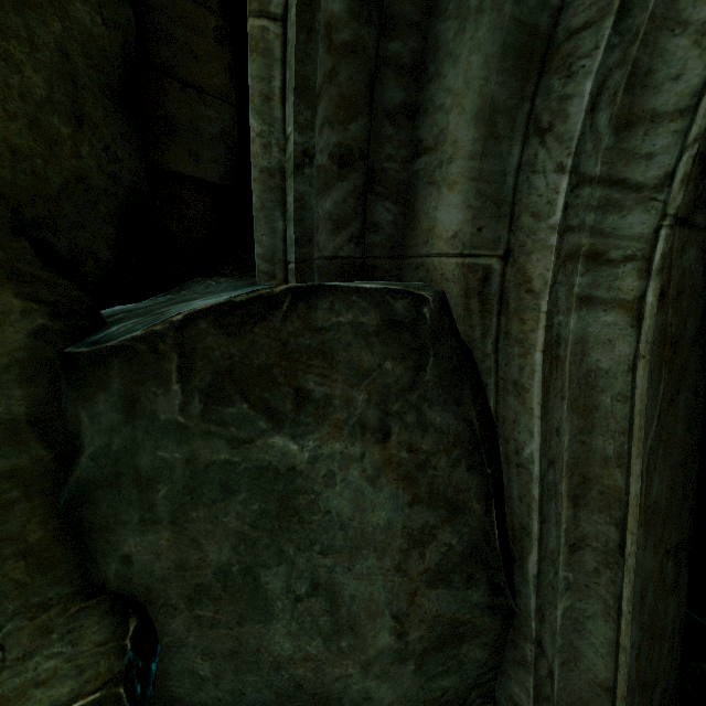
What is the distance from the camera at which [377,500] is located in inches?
36.6

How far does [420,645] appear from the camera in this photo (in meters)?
1.04

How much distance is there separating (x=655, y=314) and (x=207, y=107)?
5.50ft

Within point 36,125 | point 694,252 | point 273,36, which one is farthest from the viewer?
point 273,36

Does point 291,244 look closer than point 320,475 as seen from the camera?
No

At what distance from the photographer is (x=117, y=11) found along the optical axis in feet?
3.66

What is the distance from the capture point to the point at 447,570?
100 cm

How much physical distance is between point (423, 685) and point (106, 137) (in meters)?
1.99

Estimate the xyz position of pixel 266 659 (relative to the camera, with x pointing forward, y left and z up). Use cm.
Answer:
(96, 24, -83)

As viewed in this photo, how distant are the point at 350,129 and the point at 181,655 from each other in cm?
148

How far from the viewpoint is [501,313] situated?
109 cm

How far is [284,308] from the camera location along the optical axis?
0.93 m

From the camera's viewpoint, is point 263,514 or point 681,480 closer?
point 263,514

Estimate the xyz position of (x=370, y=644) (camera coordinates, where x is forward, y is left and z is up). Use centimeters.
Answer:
(99, -5, -82)

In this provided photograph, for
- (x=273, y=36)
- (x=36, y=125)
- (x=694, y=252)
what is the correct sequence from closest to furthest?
(x=694, y=252) → (x=36, y=125) → (x=273, y=36)

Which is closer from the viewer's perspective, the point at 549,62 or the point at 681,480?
the point at 549,62

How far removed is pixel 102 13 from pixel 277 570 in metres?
1.71

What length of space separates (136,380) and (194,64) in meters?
1.29

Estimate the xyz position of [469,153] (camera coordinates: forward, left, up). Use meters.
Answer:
(0.93, -0.31, 0.52)

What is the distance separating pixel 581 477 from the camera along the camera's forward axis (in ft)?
3.30

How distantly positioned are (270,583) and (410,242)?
106 centimetres

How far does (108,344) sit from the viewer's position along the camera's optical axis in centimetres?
83

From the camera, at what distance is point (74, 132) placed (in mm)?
1026
